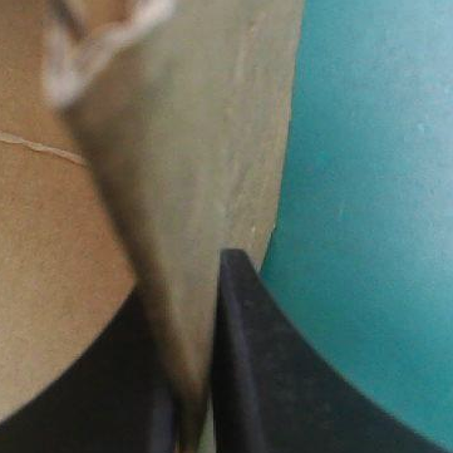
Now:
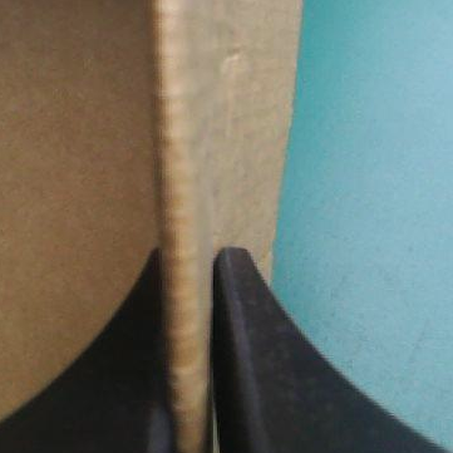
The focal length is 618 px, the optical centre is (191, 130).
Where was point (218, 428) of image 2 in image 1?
on the gripper
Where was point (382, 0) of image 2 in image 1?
out of view
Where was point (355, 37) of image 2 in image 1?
out of view
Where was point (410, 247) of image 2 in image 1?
out of view
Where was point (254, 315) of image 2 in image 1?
on the gripper
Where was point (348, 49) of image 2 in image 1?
out of view
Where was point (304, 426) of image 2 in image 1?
on the gripper
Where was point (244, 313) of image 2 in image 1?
on the gripper
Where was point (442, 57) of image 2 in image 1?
out of view
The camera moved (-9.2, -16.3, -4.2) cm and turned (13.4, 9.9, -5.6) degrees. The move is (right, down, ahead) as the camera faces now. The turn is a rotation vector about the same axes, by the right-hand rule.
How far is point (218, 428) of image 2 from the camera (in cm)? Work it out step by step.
Same point in image 1: it moves with the camera, so can't triangulate
Depth by eye: about 10.2 cm
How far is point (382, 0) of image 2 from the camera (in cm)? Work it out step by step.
Same point in image 1: out of view, so can't triangulate
Depth by eye: about 44.1 cm
